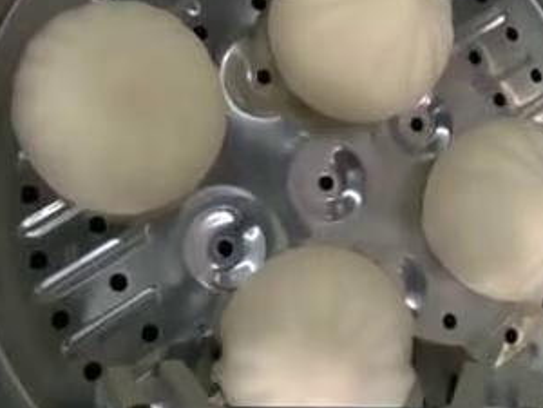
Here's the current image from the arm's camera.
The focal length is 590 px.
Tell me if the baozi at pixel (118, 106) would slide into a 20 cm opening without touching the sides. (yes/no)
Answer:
yes
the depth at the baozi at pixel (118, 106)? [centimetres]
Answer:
18.7
